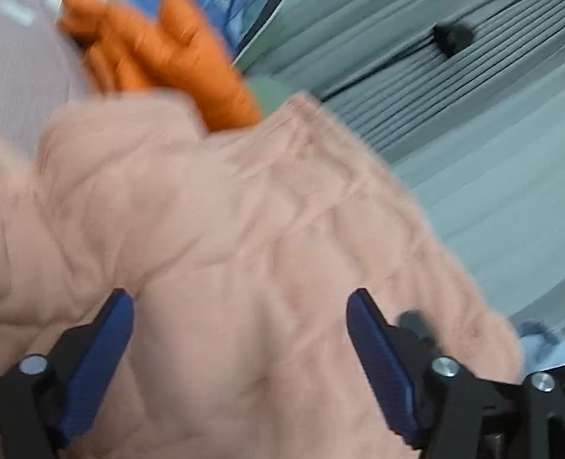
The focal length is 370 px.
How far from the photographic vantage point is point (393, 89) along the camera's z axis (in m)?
1.296

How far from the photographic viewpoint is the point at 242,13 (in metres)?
1.108

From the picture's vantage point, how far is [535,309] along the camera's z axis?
103.3cm

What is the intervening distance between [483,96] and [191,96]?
126.5cm

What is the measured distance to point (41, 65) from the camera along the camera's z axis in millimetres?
235

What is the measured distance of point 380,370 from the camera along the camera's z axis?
0.306 feet

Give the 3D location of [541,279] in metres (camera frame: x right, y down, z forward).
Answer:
(0.913, 0.193, 1.036)

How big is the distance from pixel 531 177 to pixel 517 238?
0.225m

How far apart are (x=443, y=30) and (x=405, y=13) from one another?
0.370 m

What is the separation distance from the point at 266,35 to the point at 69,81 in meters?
1.263

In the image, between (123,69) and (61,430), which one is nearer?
(61,430)

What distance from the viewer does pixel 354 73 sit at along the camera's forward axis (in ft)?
4.529

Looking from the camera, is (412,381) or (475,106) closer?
(412,381)

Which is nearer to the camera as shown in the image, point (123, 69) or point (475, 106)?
point (123, 69)

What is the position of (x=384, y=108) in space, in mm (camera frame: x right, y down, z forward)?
(399, -451, 1305)

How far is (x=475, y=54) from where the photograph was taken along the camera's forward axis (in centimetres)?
116.2

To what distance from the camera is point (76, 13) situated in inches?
12.01

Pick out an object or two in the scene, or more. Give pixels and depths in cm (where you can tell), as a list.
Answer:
- orange garment (167, 53): 26.0 cm
- large peach fleece garment (131, 249)
